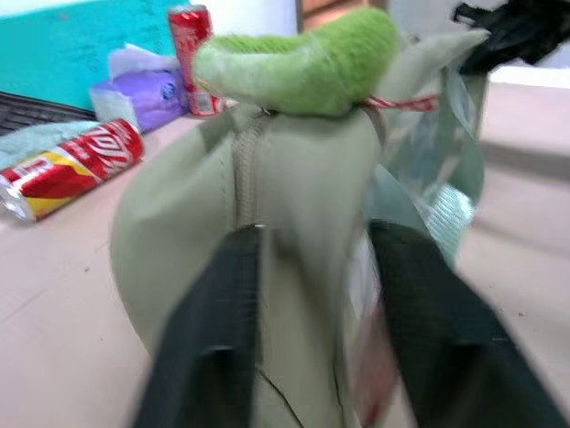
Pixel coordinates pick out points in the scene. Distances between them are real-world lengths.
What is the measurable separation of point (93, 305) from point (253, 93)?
22.1 centimetres

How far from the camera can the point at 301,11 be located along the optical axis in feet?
4.059

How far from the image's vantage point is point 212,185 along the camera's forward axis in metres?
0.119

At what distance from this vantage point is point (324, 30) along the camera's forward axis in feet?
0.338

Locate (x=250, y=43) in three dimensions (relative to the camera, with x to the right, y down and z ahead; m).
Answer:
(-0.013, -0.067, 0.139)

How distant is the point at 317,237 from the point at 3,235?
0.367 metres

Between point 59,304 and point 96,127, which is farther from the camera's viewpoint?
point 96,127

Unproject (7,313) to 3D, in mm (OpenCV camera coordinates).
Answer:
(-205, 74, 260)

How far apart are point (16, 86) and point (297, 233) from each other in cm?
52.6

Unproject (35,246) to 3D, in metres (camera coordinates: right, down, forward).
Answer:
(-0.227, 0.029, 0.321)

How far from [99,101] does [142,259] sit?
45.2 cm

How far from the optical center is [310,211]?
0.336ft

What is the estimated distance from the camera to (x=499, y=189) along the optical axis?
34.0cm

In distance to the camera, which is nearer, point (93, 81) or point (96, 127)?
point (96, 127)

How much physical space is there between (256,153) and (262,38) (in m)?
0.059

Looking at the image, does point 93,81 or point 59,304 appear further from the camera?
point 93,81

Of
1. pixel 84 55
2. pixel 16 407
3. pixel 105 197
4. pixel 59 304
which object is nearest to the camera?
pixel 16 407

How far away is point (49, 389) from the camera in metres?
0.212

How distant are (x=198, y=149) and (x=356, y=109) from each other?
0.187ft

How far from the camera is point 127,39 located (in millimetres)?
550

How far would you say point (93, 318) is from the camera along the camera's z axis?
25.2cm

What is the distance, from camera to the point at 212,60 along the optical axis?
5.00 inches

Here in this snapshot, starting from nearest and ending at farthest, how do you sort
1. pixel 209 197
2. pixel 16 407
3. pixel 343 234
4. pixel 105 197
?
pixel 343 234 < pixel 209 197 < pixel 16 407 < pixel 105 197
